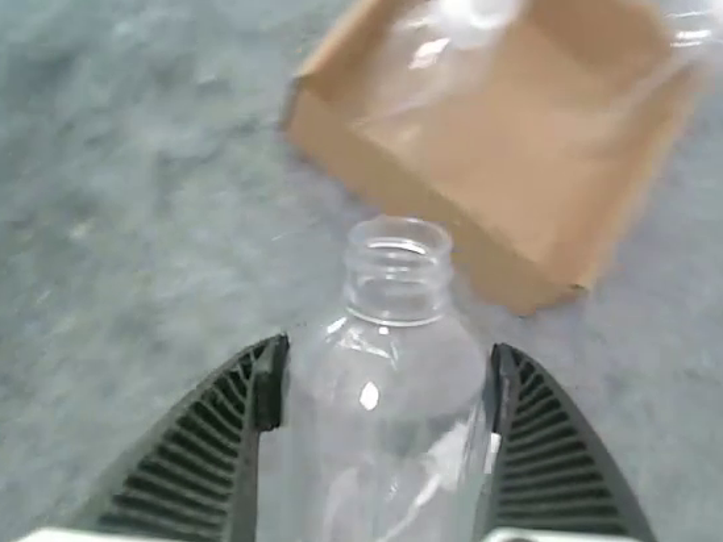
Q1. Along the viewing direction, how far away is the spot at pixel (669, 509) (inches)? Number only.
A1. 11.3

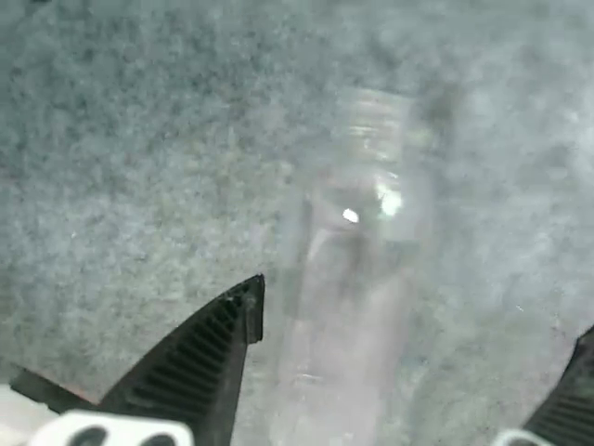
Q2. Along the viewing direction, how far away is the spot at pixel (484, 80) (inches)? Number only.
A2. 5.0

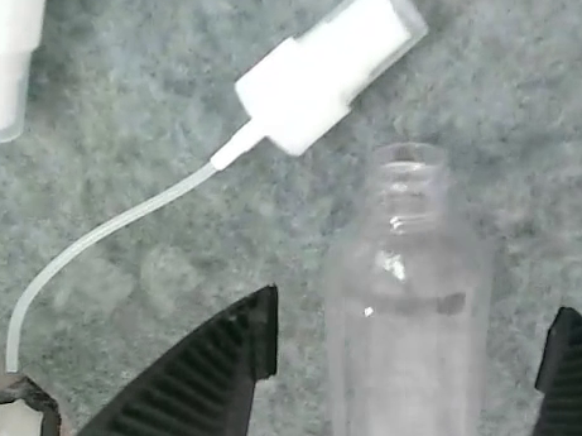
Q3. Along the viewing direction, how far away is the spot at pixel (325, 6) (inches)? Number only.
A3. 5.5

